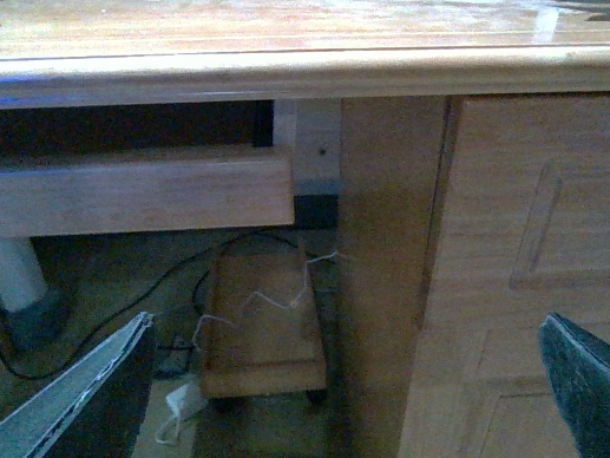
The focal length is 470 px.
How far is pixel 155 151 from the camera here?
0.286m

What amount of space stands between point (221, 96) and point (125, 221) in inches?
3.97

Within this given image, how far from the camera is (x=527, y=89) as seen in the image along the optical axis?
0.282 m

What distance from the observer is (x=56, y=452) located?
67 mm

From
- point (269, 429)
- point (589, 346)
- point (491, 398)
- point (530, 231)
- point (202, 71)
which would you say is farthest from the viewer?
point (269, 429)

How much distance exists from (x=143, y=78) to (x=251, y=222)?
0.107m

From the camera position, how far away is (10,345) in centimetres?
112.9

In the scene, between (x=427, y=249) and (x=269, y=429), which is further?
(x=269, y=429)

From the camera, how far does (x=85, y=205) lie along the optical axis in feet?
0.942

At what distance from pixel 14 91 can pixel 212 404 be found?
0.894 m

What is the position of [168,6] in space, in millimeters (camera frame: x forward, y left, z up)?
(478, 140, 228)

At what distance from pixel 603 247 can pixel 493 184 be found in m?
0.114

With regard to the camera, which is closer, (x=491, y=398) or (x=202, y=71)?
(x=202, y=71)

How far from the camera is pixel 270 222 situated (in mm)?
306

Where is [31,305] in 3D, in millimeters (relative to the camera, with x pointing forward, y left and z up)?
(1106, 648, -180)

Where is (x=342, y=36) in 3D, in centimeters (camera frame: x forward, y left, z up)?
(30.9, -2.5, 12.8)

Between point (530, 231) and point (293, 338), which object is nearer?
point (530, 231)

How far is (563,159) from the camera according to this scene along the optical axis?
1.027ft

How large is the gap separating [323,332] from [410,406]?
0.690 meters

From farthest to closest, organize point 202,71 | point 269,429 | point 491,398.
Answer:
point 269,429 > point 491,398 > point 202,71

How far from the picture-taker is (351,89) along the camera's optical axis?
271mm

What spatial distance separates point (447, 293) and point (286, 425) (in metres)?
0.711

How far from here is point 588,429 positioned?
0.285 ft
